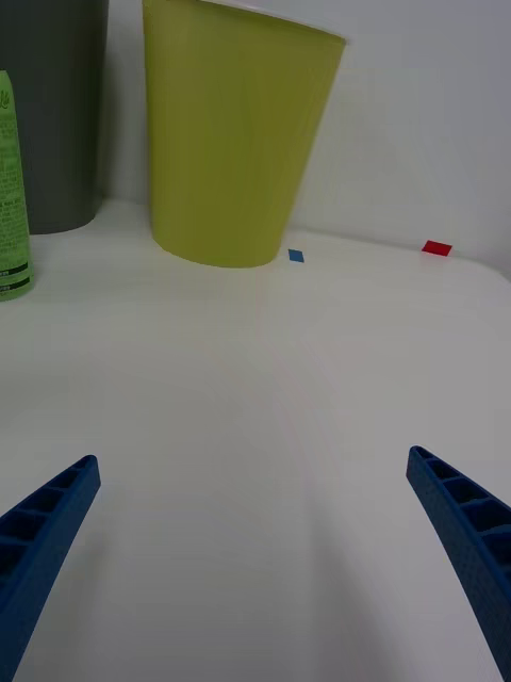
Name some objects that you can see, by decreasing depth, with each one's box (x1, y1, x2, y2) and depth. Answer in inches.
- yellow plastic bin: [144, 0, 346, 267], 14.3 in
- dark gray bin: [0, 0, 109, 233], 14.0 in

